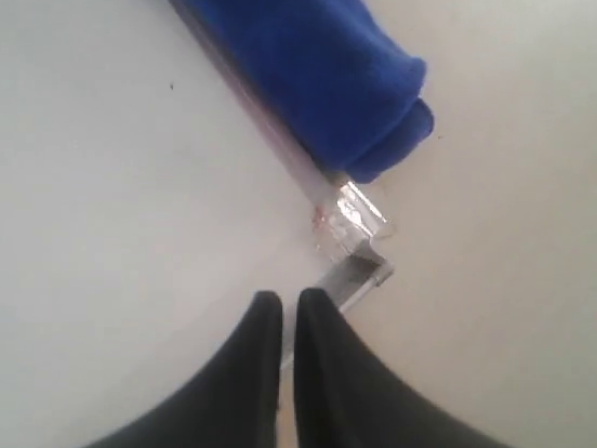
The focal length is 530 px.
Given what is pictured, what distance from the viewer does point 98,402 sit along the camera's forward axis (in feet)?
0.73

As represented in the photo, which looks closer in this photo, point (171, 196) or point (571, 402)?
point (171, 196)

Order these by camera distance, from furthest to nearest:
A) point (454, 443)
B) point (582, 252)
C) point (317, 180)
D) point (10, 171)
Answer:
point (582, 252) → point (317, 180) → point (10, 171) → point (454, 443)

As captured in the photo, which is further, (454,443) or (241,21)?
(241,21)

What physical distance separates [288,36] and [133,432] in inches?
7.91

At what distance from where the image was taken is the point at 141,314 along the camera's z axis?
9.17 inches

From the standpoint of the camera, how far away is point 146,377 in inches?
9.11

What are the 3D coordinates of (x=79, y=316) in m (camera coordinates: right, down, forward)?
(-0.092, 0.039, 0.224)

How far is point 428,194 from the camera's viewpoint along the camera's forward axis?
11.58 inches

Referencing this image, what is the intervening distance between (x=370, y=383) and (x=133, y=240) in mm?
178

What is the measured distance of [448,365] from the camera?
0.29 meters

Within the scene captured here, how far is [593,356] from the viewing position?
32.3 centimetres

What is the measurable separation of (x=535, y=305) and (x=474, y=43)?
0.16 metres

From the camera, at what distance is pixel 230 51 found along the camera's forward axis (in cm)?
24.5

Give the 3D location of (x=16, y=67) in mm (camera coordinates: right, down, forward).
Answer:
(-118, -66, 223)

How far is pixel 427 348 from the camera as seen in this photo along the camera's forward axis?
283mm

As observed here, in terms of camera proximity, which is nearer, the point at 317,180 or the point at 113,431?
the point at 113,431

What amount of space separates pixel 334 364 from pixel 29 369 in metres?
0.18

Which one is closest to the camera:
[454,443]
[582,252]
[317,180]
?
[454,443]

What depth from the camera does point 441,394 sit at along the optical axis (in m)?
0.28

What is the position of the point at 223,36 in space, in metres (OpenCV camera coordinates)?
(-0.034, -0.085, 0.240)

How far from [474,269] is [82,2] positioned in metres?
0.24

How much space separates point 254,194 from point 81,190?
0.08 m
